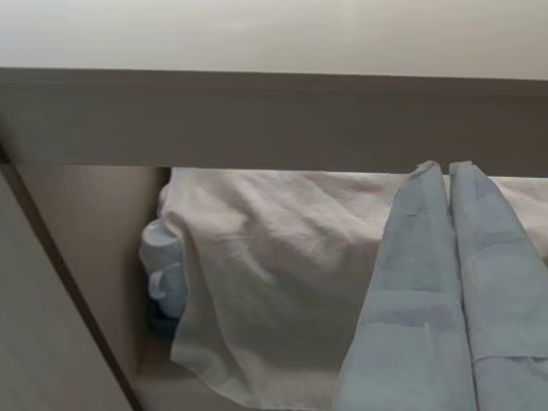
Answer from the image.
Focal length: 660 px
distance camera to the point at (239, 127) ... 563 millimetres
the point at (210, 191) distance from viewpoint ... 903 millimetres
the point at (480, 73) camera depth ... 489 millimetres
